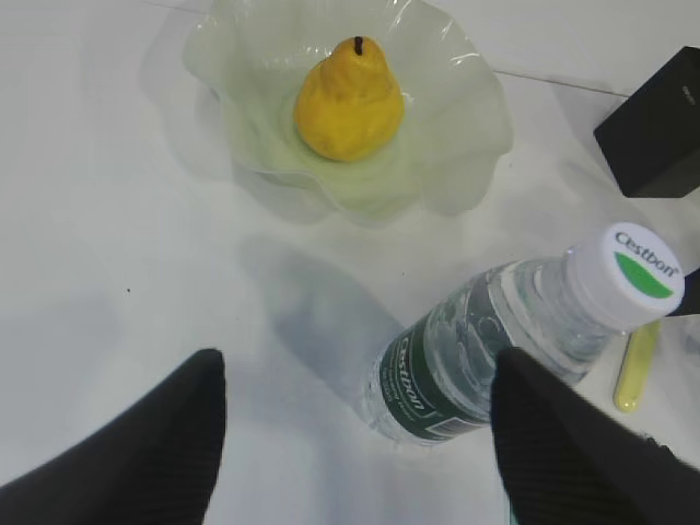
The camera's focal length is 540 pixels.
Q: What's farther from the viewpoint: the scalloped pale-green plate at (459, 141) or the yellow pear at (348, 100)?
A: scalloped pale-green plate
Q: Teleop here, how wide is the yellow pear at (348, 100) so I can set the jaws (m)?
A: 0.070
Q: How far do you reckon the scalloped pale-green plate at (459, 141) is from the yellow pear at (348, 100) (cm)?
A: 10.9
